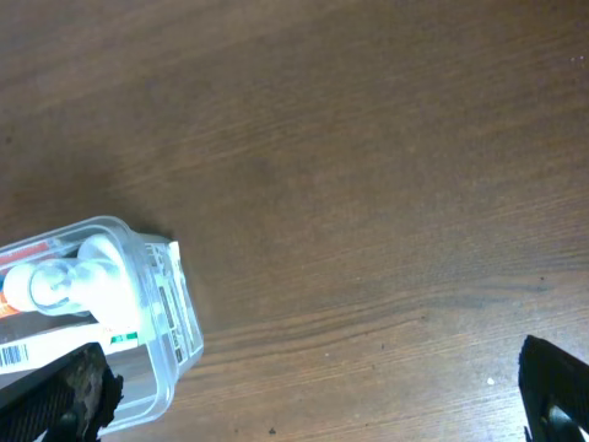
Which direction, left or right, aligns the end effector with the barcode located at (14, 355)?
Left
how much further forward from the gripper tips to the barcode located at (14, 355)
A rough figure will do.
158 mm
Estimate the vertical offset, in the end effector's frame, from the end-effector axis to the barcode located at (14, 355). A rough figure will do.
Down by 149 mm
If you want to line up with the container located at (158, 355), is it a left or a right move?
Left
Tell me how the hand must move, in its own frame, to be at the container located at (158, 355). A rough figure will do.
Left by 88 mm, down by 110 mm, forward by 119 mm
